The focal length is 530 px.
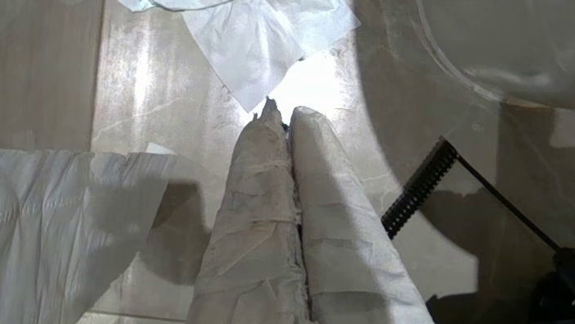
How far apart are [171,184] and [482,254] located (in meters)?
0.365

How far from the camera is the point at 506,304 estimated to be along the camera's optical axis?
2.069 feet

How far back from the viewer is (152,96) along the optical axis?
61.2 cm

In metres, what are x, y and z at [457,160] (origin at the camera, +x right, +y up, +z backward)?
(0.188, 0.002, -0.621)

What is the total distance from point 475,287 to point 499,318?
45 millimetres

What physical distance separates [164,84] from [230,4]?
0.393 ft

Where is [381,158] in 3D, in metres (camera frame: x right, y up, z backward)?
(0.104, 0.004, -0.615)

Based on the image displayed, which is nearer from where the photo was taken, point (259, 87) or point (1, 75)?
point (1, 75)

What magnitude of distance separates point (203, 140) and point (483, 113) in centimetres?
31.8

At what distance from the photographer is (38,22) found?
1.402 ft

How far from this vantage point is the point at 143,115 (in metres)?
0.612

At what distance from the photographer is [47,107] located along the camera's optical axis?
0.469 meters

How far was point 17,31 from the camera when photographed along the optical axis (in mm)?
391

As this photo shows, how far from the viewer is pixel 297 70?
0.619 m

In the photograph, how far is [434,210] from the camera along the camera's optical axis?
0.620 m

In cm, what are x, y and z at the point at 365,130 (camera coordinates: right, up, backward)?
(8.6, 3.5, -61.5)

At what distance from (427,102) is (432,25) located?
86mm

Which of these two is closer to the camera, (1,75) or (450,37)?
(1,75)

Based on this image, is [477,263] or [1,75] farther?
[477,263]

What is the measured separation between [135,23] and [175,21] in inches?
1.82

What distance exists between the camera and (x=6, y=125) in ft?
1.281
